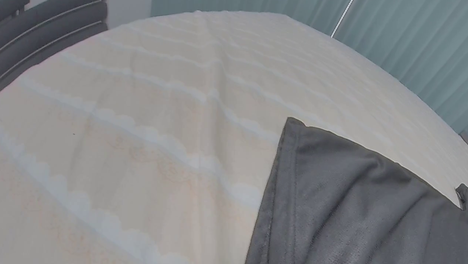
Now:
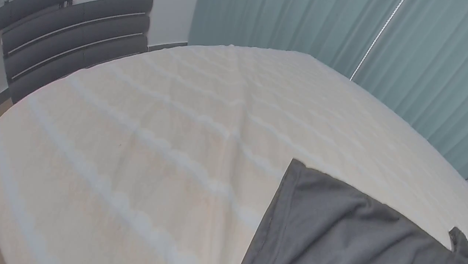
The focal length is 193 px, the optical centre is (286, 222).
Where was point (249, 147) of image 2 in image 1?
[233, 110]
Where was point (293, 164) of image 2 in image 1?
[289, 123]
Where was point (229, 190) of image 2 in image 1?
[216, 164]
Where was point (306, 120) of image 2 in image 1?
[294, 76]
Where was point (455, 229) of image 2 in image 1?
[462, 185]
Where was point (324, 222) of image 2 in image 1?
[338, 190]
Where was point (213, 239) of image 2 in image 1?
[204, 231]
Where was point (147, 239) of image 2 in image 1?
[118, 247]
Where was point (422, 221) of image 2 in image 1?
[430, 179]
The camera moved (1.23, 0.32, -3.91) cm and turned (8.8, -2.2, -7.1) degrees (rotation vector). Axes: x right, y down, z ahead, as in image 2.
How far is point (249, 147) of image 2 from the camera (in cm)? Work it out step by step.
Match in image 1: (233, 110)
Lens distortion: too large to triangulate
Estimated depth: about 23.7 cm
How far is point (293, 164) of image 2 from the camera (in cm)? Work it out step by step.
Match in image 1: (289, 123)
Lens distortion: too large to triangulate
Estimated depth: about 24.2 cm
